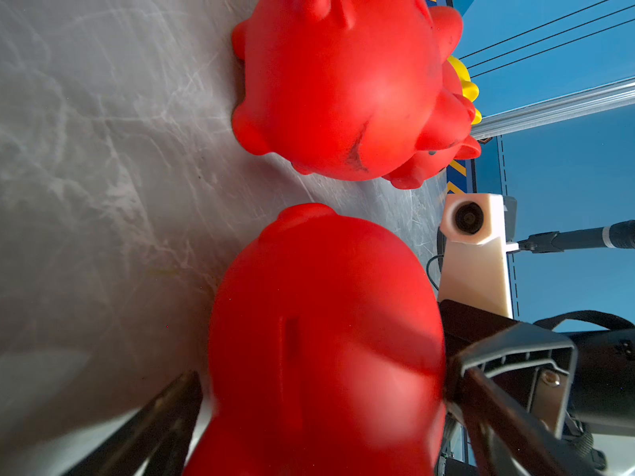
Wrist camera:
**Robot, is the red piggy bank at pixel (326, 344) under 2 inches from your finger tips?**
yep

